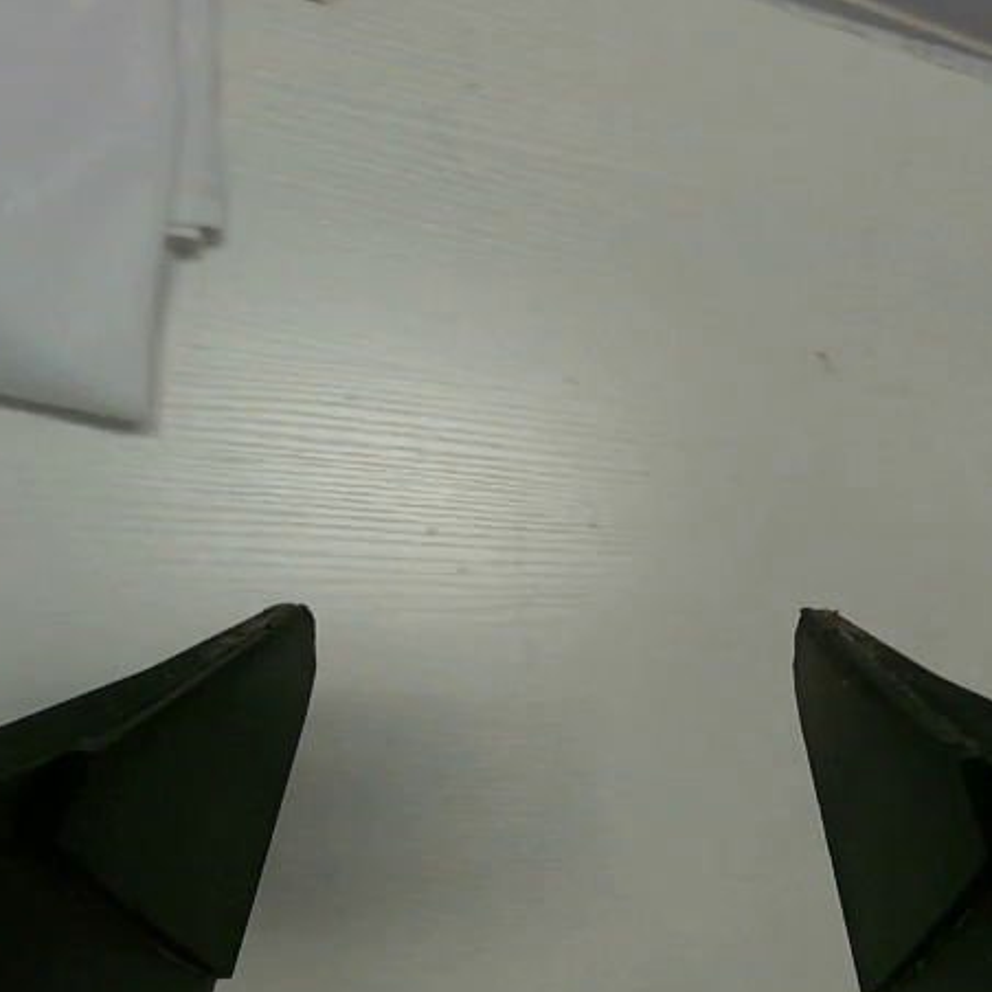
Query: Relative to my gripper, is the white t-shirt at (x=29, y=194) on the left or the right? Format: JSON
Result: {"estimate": "left"}
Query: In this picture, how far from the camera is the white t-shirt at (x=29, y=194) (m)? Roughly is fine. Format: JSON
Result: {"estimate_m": 0.30}
